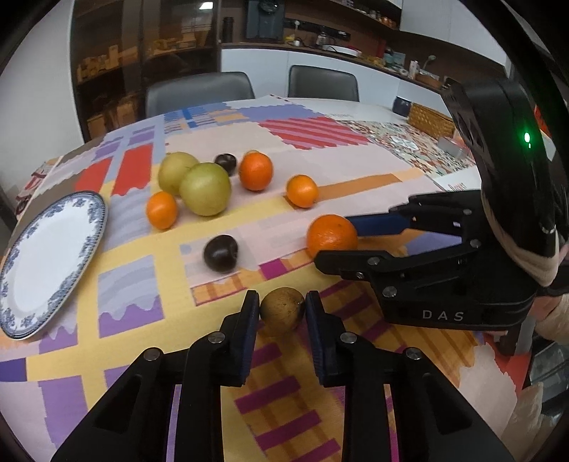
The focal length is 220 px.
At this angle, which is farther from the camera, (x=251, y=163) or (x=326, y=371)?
(x=251, y=163)

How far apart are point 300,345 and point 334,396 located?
40mm

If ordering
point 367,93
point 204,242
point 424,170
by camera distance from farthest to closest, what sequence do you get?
point 367,93 > point 424,170 > point 204,242

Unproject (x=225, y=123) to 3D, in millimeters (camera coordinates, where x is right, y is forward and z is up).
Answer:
(-118, 400, 248)

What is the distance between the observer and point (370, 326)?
137mm

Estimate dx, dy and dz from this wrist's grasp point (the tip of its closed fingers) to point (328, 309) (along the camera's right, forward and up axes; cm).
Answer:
(3.3, 1.4, -1.2)

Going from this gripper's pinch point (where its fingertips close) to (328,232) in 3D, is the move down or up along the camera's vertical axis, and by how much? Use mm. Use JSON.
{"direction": "up", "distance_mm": 41}

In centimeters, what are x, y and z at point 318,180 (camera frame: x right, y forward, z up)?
(4.5, 25.7, 7.5)

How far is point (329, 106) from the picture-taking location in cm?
59.8

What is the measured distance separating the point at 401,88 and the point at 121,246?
2.19m

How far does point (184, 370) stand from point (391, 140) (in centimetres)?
54.8

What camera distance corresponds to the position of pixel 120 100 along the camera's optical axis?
80.5cm

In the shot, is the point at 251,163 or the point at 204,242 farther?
the point at 251,163

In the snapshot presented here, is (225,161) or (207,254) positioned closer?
(207,254)

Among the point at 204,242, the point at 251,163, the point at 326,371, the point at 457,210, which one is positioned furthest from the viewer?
the point at 251,163

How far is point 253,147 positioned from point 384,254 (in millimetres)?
269

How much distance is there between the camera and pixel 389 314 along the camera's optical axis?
8.6 centimetres

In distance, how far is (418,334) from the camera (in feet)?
0.43

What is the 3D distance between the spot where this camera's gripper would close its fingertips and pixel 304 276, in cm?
3.8

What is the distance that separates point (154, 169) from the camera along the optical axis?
0.26 meters

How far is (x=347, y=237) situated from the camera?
0.499ft

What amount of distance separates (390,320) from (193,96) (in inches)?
29.54

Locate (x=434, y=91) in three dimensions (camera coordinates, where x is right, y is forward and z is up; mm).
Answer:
(1239, 1122, 1220)

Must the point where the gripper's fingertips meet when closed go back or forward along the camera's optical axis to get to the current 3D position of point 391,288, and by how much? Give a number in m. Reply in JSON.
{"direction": "back", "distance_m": 0.040}

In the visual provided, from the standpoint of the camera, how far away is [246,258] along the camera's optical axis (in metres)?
0.17

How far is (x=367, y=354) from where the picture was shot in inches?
2.63

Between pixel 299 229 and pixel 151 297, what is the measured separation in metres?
0.14
